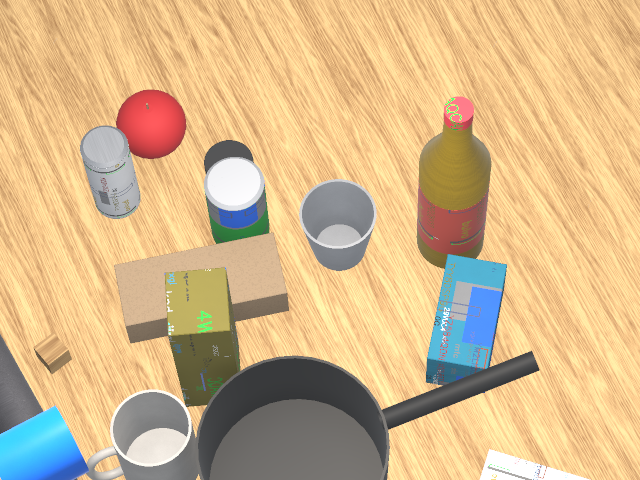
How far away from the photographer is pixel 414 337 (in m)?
2.249

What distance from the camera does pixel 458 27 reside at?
242.0 cm

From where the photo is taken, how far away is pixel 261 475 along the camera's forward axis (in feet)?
7.152

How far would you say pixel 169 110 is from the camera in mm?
2304

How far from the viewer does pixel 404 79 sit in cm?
239.1

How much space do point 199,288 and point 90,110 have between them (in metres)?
0.410

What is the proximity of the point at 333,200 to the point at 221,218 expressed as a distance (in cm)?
13.5

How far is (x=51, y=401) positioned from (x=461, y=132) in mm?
556

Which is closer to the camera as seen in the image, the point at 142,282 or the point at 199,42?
the point at 142,282

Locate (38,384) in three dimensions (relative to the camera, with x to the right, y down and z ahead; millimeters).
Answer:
(-311, 160, 2237)

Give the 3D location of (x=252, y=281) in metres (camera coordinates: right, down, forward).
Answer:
(-0.074, 0.046, 2.228)

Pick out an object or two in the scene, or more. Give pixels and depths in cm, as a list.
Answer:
- mug (150, 440): 220.1 cm

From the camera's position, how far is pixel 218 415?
7.030 ft

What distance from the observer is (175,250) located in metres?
2.303

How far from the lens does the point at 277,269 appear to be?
7.328 ft

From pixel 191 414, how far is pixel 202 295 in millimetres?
210

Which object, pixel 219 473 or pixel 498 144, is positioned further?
pixel 498 144

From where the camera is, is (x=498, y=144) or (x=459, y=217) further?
(x=498, y=144)
